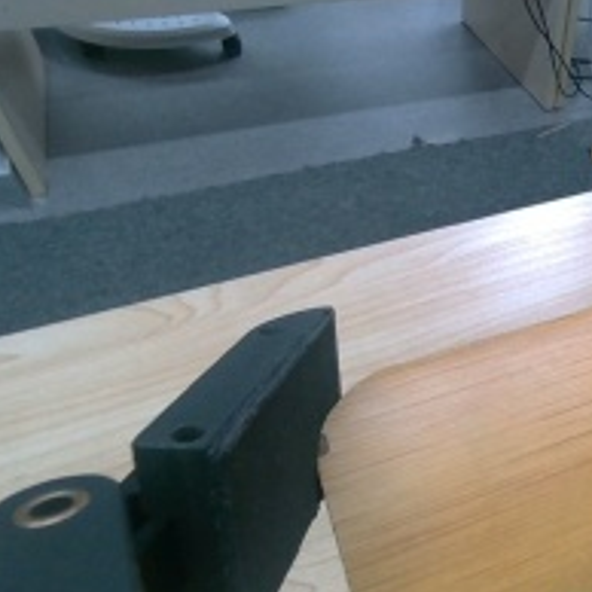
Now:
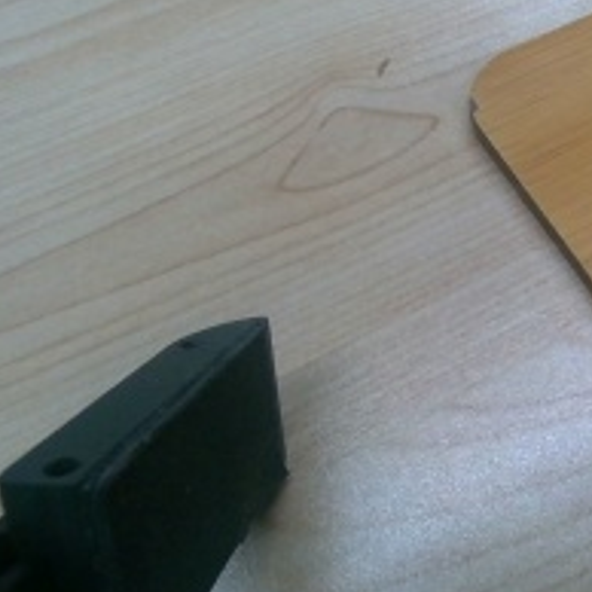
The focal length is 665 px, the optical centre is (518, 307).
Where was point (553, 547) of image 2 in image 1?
out of view
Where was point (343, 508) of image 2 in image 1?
out of view
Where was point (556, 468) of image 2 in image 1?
out of view
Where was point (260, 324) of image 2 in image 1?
on the gripper
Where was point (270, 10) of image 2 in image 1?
hidden
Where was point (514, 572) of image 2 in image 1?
out of view
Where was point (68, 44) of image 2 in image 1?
hidden
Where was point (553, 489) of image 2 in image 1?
out of view
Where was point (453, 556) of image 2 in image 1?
out of view
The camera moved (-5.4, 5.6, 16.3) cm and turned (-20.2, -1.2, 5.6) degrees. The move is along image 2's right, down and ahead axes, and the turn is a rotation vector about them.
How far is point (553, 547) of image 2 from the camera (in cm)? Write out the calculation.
In image 1: out of view, so can't triangulate
Depth ≈ 9.3 cm
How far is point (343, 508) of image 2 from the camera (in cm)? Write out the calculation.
In image 1: out of view, so can't triangulate
Depth ≈ 9.4 cm
